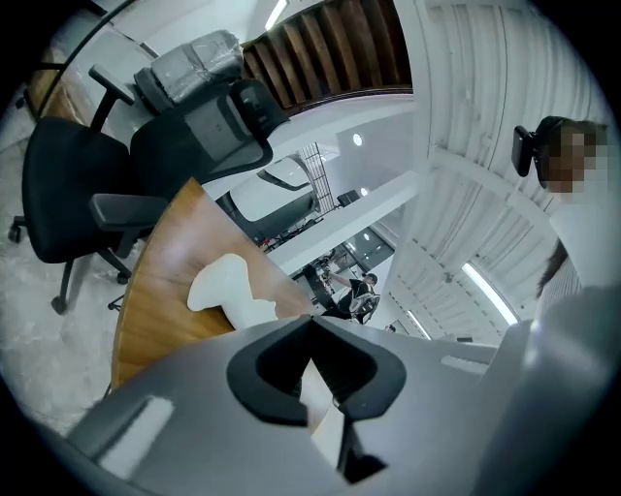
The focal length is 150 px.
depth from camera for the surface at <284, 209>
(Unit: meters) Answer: 1.431
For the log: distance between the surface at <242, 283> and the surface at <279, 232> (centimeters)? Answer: 140.1
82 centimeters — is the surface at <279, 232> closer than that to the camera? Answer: no
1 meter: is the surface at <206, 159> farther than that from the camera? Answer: no
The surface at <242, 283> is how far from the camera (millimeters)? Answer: 191
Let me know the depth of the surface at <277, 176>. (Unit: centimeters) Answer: 127.8
